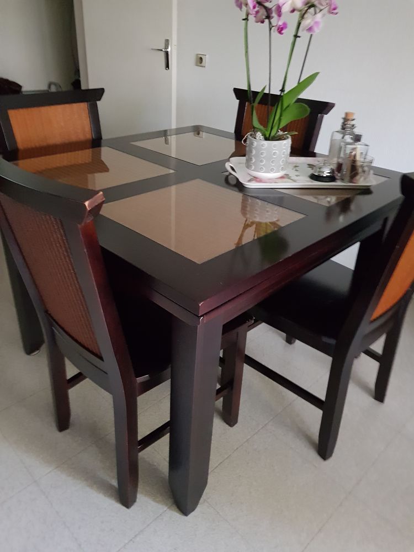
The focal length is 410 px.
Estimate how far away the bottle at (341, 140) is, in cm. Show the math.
Edge pixels: (354, 116), (328, 160)
Actual size ~ 17.5 cm
Apparent size = sqrt((354 - 328)**2 + (160 - 116)**2) = 51 px
Distance = focal length * actual size / apparent size = 410 * 17.5 / 51 = 140.7 cm
